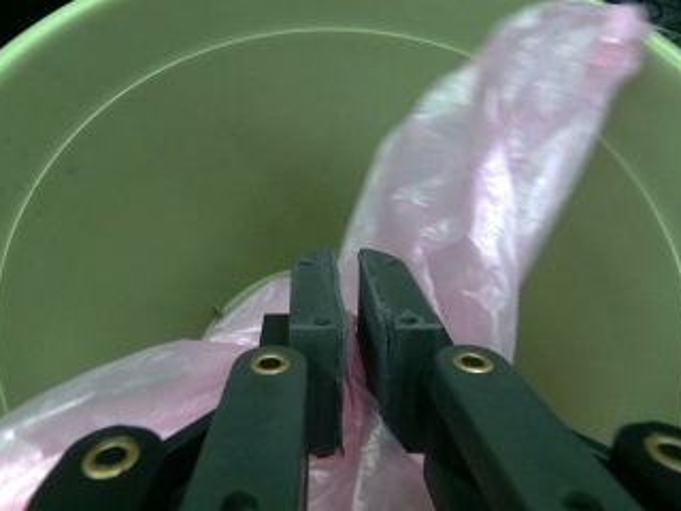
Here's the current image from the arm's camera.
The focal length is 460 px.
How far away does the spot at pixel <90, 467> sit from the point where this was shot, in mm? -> 52
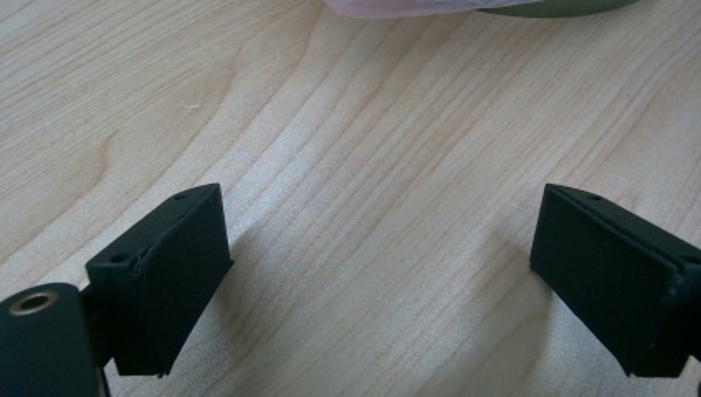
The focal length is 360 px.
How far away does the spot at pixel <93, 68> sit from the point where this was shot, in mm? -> 132
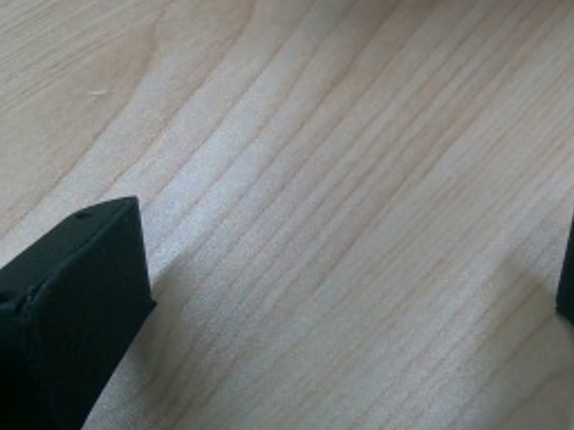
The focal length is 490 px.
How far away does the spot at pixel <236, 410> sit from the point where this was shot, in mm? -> 93
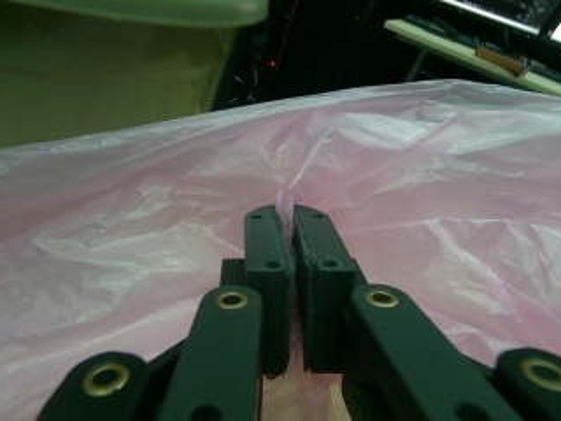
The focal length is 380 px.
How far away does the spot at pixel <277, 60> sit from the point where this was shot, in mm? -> 1999
